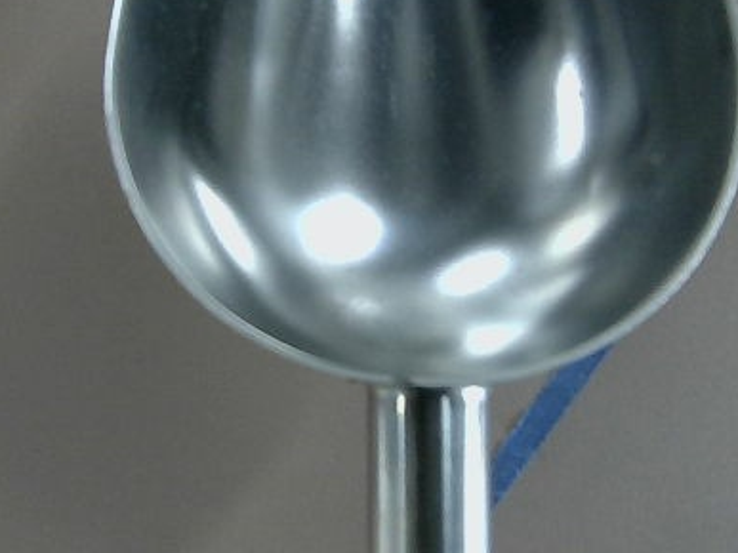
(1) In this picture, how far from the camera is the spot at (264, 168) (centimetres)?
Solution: approximately 14 cm
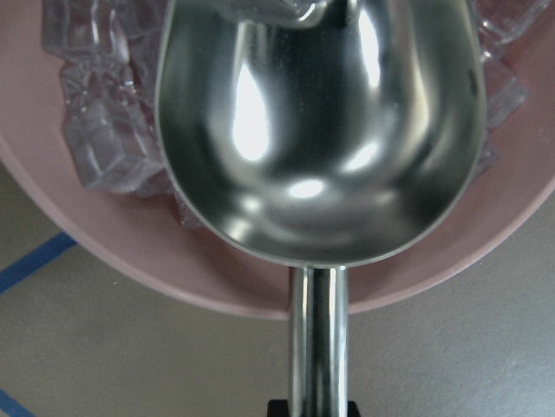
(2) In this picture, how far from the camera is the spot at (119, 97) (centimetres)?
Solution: approximately 14 cm
